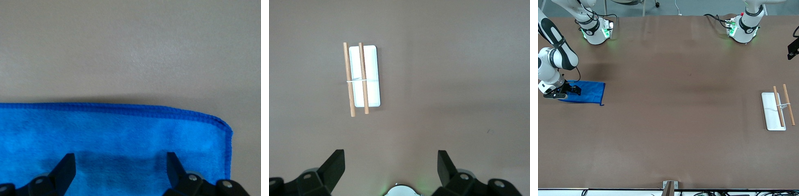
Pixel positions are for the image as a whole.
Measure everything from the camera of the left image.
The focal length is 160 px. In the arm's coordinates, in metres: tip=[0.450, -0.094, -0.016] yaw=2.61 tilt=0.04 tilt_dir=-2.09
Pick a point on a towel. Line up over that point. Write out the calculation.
Towel: pixel (122, 139)
Spot straight below the gripper: (121, 156)
Offset right in the picture ~ 0.003 m
Offset up in the picture ~ 0.023 m
Picture right, in the arm's axes = (cos(yaw), sin(yaw)) = (cos(2.61), sin(2.61)) = (-0.862, 0.507)
Picture up, in the arm's axes = (-sin(yaw), cos(yaw)) = (-0.507, -0.862)
Move = offset right * picture right + offset up * picture up = 0.003 * (-0.862, 0.507) + 0.023 * (-0.507, -0.862) = (-0.014, -0.018) m
Target = tip + move = (0.450, -0.094) + (-0.014, -0.018) = (0.436, -0.112) m
Length of the move = sqrt((-0.014)**2 + (-0.018)**2) = 0.023 m
Lined up to begin with (within 0.02 m)? 0.023 >= 0.02, so no
